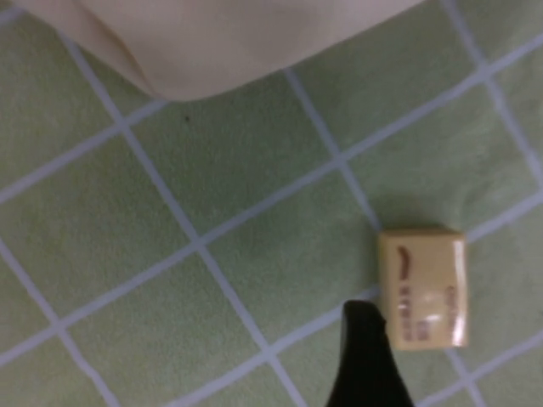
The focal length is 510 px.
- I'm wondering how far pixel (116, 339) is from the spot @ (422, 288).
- 9.4cm.
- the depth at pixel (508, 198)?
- 16.3cm.
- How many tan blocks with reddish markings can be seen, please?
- There is one tan block with reddish markings.
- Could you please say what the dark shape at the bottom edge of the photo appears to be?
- It appears to be a black finger of the gripper.
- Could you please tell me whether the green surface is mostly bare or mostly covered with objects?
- Mostly bare
